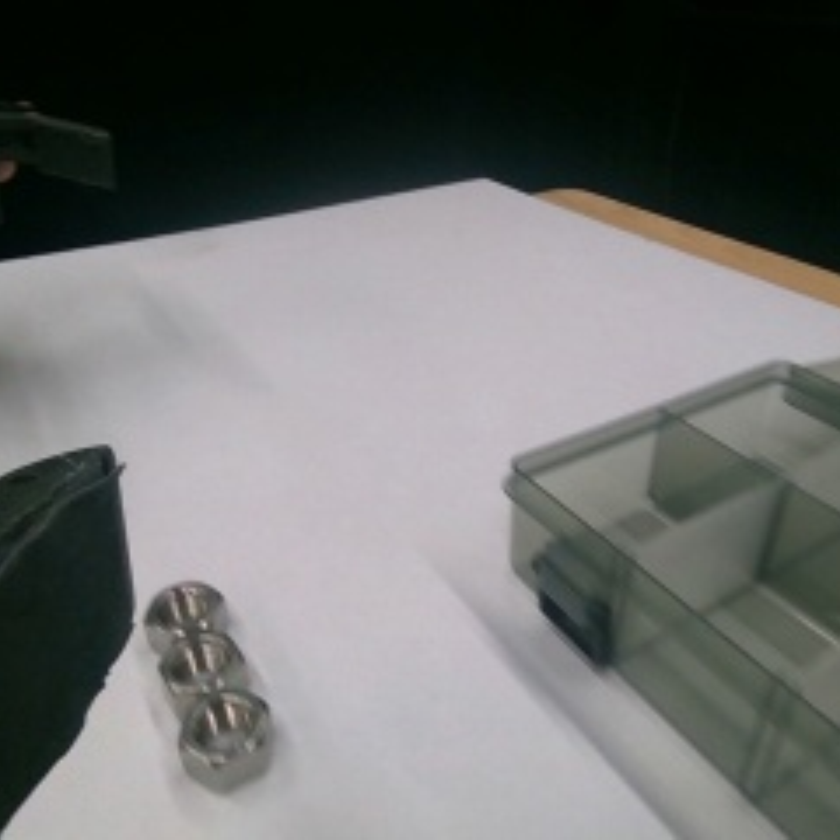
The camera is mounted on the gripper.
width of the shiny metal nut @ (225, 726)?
2.2 centimetres

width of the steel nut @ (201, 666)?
2.0 centimetres

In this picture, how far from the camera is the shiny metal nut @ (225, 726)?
18.9 centimetres

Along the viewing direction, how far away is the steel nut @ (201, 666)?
20.5 centimetres

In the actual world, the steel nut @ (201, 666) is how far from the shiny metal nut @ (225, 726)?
2.2 centimetres

